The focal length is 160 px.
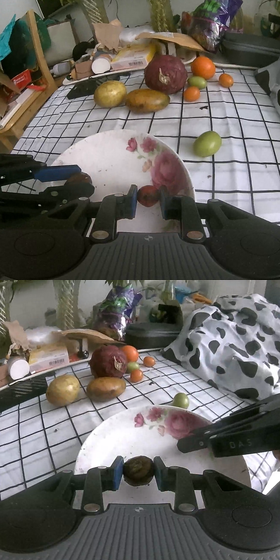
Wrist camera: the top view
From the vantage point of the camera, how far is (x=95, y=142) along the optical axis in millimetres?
220

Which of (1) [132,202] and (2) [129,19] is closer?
(1) [132,202]

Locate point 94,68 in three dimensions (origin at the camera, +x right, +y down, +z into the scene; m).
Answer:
(-0.130, -0.203, 0.412)

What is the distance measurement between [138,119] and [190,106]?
0.091 metres

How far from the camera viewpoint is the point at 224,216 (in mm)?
64

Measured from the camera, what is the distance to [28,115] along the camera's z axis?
0.667m

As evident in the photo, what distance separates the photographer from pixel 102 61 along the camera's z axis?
1.324ft

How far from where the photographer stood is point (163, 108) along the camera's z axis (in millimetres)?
273

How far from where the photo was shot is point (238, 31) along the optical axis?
1.134ft

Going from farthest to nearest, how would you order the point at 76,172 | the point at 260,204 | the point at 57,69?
1. the point at 57,69
2. the point at 76,172
3. the point at 260,204

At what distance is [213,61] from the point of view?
329 mm

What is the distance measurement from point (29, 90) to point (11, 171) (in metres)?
0.776

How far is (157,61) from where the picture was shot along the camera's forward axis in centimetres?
25.7

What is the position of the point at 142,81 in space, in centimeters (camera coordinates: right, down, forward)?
(0.4, -13.7, 35.8)

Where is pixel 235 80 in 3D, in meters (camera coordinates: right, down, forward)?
(0.199, -0.130, 0.281)

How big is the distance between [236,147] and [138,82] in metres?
0.259

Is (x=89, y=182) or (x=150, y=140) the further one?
(x=150, y=140)

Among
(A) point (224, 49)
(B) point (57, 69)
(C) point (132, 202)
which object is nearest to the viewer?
(C) point (132, 202)

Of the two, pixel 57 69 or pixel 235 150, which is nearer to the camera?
pixel 235 150

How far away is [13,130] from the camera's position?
0.578 meters

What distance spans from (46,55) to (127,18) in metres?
0.558

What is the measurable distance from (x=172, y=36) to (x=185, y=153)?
1.070ft

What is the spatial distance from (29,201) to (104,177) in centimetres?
11.0
